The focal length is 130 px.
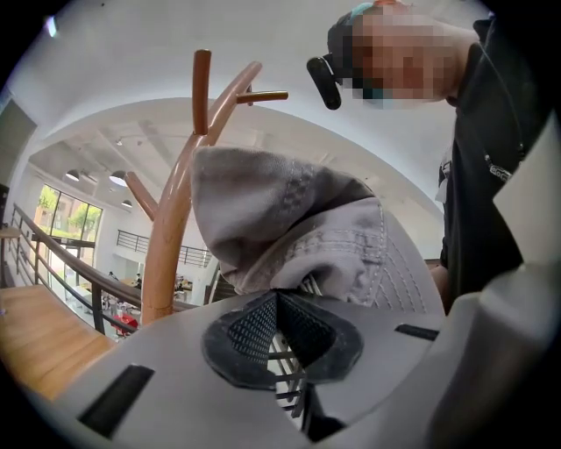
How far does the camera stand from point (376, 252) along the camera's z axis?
0.068 metres

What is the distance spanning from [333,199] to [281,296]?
0.081 meters

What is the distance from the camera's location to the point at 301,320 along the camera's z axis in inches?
2.91

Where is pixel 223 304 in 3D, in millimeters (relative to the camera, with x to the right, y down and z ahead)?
(-38, 54, 77)

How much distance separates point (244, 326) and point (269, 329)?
1.34 inches

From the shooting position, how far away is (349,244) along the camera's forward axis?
0.072m

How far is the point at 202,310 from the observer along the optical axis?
68 mm

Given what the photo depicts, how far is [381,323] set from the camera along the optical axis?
0.159 feet

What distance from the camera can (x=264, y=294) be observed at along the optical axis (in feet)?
0.312

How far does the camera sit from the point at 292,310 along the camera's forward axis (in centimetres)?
8.3

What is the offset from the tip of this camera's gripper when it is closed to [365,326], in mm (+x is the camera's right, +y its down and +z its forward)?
(35, -2, -60)

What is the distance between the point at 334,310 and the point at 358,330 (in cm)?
2.1

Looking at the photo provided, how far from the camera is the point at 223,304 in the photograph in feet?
0.251

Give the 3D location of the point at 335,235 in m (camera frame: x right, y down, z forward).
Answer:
(0.033, 0.007, 0.075)

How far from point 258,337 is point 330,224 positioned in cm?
8.8

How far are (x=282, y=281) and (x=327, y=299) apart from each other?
33mm

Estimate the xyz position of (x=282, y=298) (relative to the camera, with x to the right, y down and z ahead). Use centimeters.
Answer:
(0.2, 5.7, 9.4)

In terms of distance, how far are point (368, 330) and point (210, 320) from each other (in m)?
0.081

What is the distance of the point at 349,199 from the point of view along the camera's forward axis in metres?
0.082
